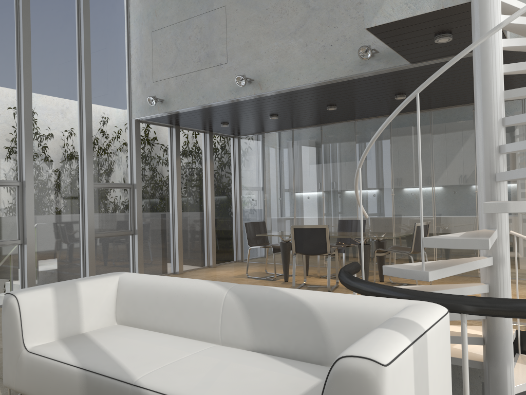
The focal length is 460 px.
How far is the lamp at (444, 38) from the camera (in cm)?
412.5
